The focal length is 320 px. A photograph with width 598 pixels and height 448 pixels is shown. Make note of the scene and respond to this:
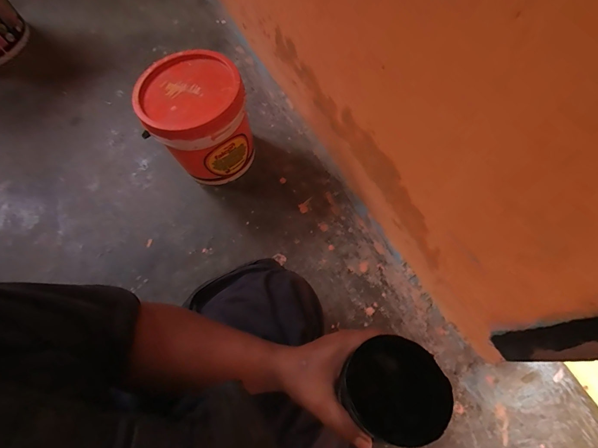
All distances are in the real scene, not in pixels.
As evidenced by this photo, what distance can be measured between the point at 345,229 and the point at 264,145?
27.4 cm

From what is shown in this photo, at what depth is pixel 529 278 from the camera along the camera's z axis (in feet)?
1.113

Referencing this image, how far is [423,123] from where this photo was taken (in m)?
0.403

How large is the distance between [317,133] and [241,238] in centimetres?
28.8

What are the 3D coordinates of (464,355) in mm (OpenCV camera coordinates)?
(279, 223, 538)

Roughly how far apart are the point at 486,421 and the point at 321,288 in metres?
0.331

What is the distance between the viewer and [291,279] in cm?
45.4

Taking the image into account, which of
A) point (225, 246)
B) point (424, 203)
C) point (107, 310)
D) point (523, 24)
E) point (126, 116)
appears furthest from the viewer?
point (126, 116)

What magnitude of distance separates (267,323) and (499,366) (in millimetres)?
406

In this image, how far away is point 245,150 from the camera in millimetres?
657

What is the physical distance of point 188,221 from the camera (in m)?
0.676

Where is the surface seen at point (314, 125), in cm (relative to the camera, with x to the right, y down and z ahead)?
(3.4, -22.0, 71.1)

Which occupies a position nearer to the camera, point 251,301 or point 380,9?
point 251,301

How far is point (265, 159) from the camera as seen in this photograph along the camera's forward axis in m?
0.714

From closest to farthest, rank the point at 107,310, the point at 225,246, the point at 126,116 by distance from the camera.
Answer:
1. the point at 107,310
2. the point at 225,246
3. the point at 126,116

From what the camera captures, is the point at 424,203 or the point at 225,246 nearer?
the point at 424,203

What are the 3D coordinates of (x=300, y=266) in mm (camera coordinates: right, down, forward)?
(3, 82, 619)

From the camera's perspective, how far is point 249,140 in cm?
65.4

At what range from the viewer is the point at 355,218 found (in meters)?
0.647

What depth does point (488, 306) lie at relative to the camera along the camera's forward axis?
44.4cm

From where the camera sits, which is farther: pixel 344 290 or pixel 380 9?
pixel 344 290

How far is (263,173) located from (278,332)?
15.27 inches

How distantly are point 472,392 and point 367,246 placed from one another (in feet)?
0.960
